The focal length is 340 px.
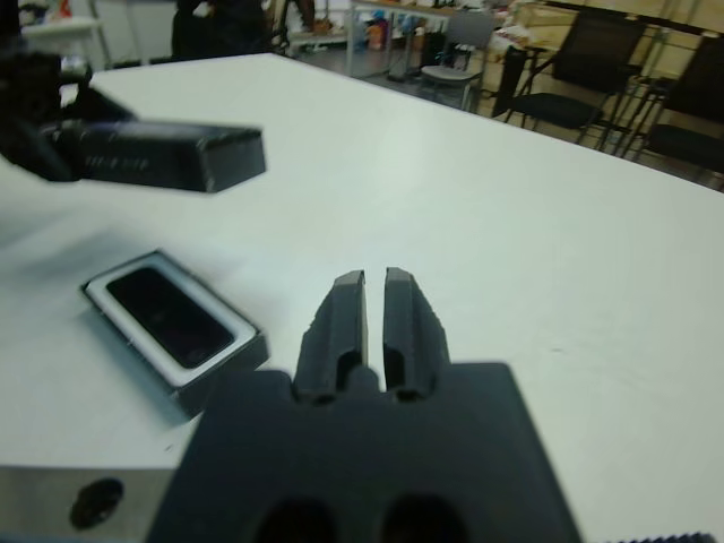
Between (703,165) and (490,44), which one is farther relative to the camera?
(490,44)

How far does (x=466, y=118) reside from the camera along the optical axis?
1.799 feet

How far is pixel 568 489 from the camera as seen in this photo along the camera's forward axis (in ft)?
0.500

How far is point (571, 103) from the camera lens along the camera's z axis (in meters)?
1.953

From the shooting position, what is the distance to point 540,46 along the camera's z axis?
1.960m

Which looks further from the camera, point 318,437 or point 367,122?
point 367,122

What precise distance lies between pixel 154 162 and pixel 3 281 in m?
0.146

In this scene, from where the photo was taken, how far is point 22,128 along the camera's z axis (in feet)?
0.593

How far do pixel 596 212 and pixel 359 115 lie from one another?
0.360 m

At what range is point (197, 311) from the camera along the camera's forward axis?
18.3 centimetres

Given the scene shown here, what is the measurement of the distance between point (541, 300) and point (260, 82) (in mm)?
631

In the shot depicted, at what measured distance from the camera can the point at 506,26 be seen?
88.41 inches

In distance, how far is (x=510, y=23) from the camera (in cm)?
231.3

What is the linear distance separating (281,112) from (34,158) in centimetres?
37.2

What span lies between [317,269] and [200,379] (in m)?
0.116

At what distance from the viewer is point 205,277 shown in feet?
0.771

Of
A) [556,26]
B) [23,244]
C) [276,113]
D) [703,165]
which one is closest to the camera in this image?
[23,244]

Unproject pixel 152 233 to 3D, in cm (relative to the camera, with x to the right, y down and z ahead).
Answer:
(-17.6, -4.5, 26.6)

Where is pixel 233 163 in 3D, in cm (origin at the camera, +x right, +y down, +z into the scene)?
(-7.9, -7.2, 19.0)

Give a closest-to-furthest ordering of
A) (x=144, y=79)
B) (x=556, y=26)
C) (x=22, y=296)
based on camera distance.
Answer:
(x=22, y=296)
(x=144, y=79)
(x=556, y=26)

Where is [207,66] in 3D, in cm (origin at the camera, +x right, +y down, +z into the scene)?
(-34.0, -46.0, 68.2)

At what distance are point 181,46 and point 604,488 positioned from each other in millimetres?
2529

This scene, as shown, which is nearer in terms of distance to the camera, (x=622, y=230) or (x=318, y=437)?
(x=318, y=437)
